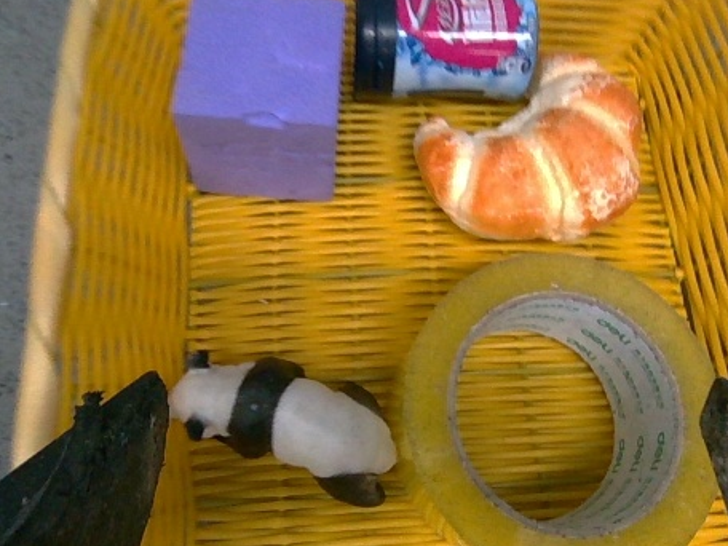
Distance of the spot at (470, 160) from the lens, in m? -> 0.254 meters, roughly.
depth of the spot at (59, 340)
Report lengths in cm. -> About 19.1 centimeters from the camera.
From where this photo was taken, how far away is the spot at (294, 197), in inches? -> Its depth is about 10.7 inches.
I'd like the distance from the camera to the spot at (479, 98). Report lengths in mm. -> I'd say 306 millimeters.
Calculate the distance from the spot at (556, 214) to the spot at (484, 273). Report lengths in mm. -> Looks like 48 millimeters.
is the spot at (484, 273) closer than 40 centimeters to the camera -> Yes.
